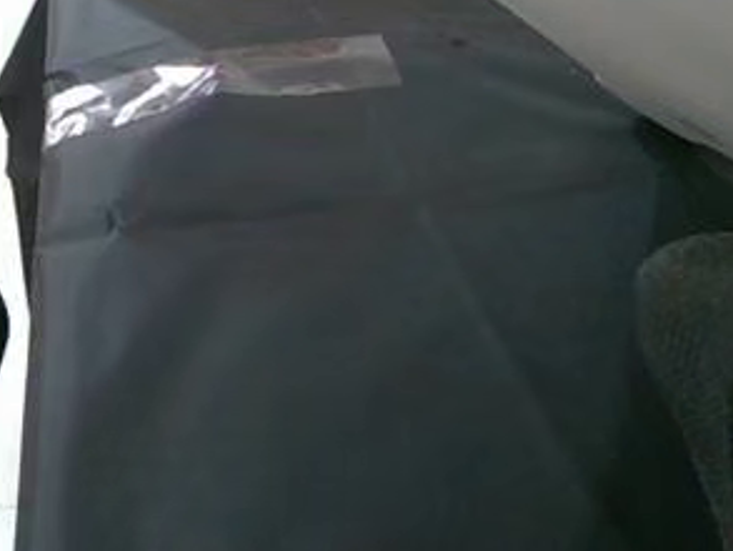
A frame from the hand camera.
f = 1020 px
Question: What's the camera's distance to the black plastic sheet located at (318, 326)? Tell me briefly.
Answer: Somewhere near 0.349 m.

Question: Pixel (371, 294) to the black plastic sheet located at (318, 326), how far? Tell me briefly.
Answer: Looks like 0.026 m.

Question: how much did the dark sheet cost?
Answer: can't tell from a photo

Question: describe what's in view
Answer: A dark, creased sheet or wrapping fills most of the frame, with a strip of shiny clear tape stuck across it near the top left. A pale smooth surface cuts across the top right corner, and a dark, rough-textured rounded shape sits at the right edge. The left edge shows a bright white background.

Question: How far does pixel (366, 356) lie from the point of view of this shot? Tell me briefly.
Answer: Looks like 0.337 m.

